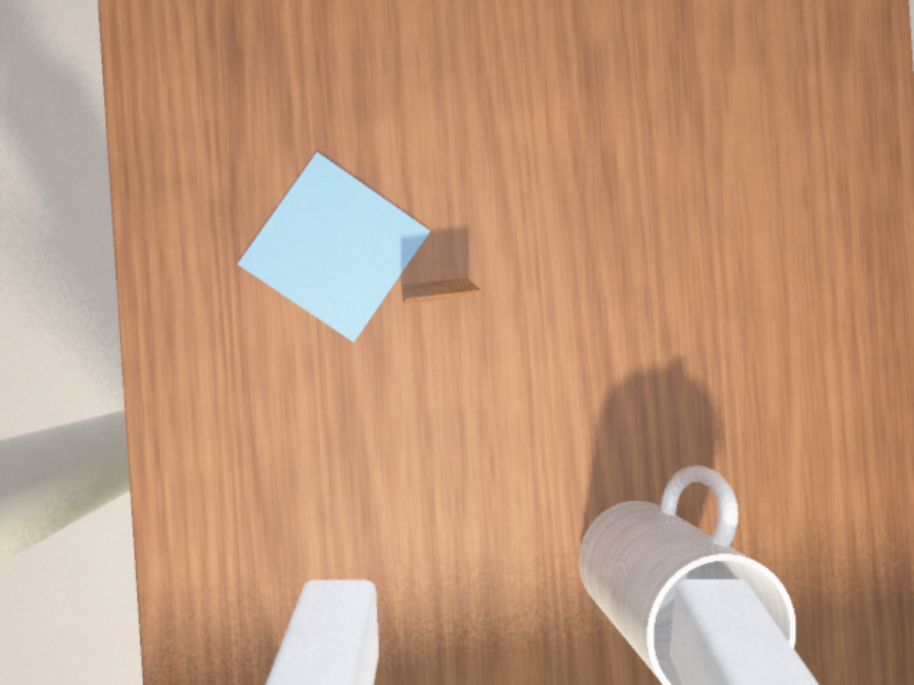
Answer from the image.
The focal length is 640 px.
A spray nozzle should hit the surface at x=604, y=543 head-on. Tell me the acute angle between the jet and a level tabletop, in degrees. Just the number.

0

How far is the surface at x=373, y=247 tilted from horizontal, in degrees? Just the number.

0

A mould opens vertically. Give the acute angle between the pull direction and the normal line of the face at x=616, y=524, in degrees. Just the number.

90

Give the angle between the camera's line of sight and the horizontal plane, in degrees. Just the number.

84

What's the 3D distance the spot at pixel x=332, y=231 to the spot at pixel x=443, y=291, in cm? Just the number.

9

